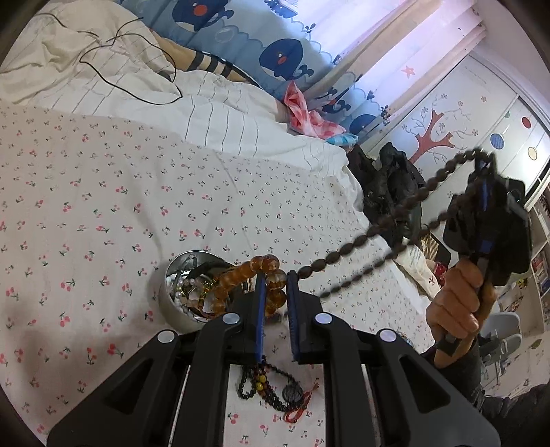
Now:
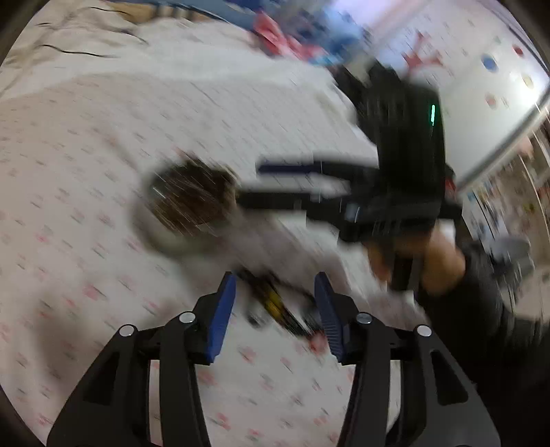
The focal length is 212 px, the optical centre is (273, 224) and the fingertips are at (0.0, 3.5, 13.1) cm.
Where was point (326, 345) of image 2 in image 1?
[300, 415]
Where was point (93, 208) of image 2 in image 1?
[117, 277]
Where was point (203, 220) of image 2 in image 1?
[213, 310]
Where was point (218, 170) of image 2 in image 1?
[232, 267]
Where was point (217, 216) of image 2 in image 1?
[225, 307]
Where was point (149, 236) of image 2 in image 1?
[164, 313]
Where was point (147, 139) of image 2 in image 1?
[170, 214]
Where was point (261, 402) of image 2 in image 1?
out of view
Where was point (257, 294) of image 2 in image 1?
[248, 372]
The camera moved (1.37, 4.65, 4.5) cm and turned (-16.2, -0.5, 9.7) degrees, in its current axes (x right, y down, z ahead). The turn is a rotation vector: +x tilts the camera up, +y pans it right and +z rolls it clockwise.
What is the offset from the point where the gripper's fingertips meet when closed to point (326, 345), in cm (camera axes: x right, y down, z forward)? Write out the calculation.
Same point in image 1: (300, 415)
Lens distortion: too large to triangulate
Estimated depth: about 21.8 cm
Right of the camera: about 6.4 cm
Down from the camera: about 14.4 cm
From the fingertips = (right, down, depth) - fingertips = (6.4, 14.4, 21.8) - (0.0, 3.5, 13.1) = (6.4, 10.9, 8.7) cm
Would closing now pinch that exact spot? no
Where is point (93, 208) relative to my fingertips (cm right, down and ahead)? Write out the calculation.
Same point in image 1: (117, 277)
Lens distortion: too large to triangulate
Estimated depth: about 14.8 cm
Right of the camera: about -17.2 cm
Down from the camera: about -1.5 cm
From the fingertips = (right, down, depth) - fingertips = (-17.2, -1.5, 14.8) - (0.0, 3.5, 13.1) = (-17.2, -5.0, 1.7) cm
Would closing now pinch that exact spot? no
